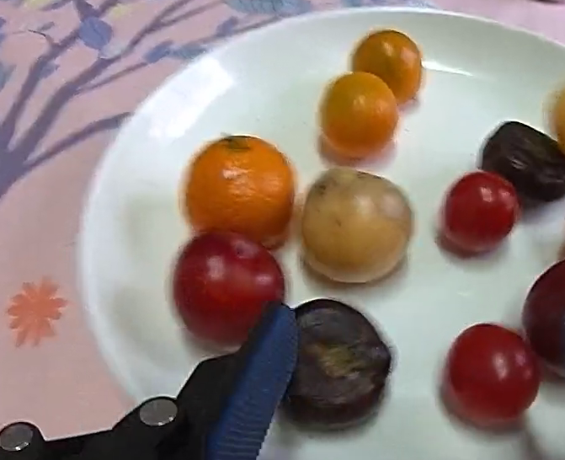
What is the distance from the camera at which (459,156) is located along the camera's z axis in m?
0.227

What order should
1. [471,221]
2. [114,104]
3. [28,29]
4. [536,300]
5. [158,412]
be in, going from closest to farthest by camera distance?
[158,412], [536,300], [471,221], [114,104], [28,29]

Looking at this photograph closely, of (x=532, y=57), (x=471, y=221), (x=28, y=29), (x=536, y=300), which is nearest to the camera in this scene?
(x=536, y=300)

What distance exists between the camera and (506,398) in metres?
0.134

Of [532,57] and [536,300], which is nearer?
[536,300]

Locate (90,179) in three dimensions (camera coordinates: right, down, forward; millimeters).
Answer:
(-101, -23, 256)

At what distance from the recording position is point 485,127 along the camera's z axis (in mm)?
238

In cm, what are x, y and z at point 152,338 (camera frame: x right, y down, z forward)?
(-4.5, 3.6, 16.9)

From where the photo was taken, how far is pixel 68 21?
0.379m

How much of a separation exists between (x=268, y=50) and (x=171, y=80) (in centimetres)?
5.6

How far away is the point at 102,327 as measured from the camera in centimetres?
16.0

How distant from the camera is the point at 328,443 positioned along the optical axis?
149mm

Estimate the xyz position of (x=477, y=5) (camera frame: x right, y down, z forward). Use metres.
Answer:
(0.135, -0.164, 0.331)

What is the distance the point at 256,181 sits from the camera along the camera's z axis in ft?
0.600

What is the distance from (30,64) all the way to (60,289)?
210mm

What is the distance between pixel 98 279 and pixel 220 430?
4.23 inches

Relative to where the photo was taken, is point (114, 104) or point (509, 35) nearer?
point (509, 35)

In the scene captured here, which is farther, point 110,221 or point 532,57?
point 532,57

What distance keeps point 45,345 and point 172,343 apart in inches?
2.75

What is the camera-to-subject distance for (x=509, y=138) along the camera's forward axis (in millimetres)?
196

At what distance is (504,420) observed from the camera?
13.7 cm

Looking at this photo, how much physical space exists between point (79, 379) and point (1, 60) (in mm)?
291

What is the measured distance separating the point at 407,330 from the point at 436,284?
0.023m
